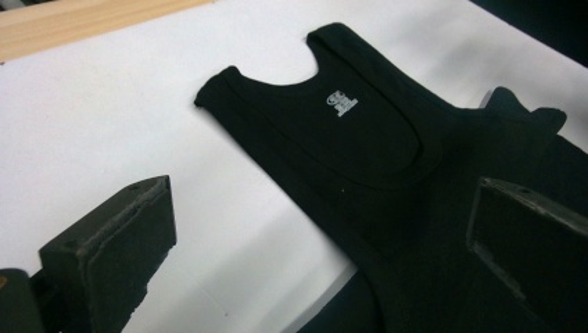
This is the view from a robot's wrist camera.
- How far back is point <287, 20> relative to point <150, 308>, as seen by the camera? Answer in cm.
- about 18.4 cm
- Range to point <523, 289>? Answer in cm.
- about 7.2 cm
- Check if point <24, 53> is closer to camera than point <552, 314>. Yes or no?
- no
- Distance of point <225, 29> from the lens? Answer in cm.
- about 31.1 cm
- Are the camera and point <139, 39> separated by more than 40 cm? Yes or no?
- no
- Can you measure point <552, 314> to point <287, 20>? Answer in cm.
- about 35.2 cm
